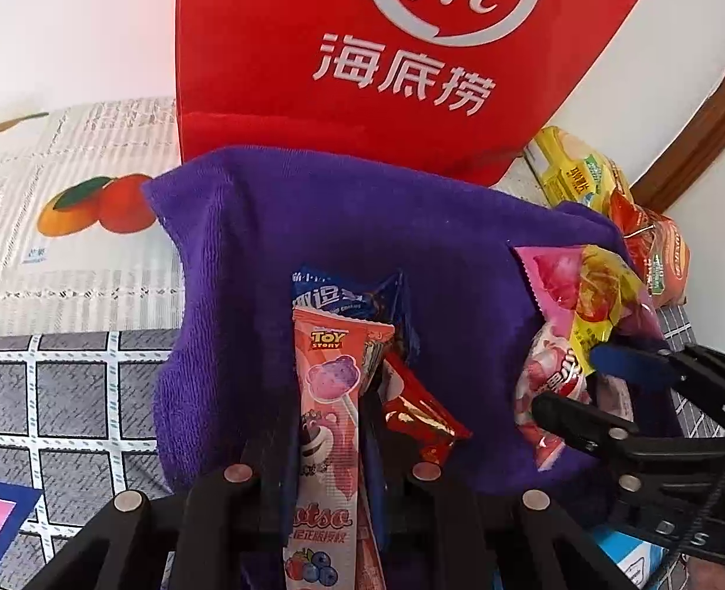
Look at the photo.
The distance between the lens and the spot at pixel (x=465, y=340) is 19.2 cm.
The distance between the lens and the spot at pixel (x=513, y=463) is 16.6 cm.
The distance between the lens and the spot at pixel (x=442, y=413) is 14.9 cm.
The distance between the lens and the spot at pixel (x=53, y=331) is 12.2 cm.
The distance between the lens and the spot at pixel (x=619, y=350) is 16.6 cm.
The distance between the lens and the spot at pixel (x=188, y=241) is 14.3 cm.
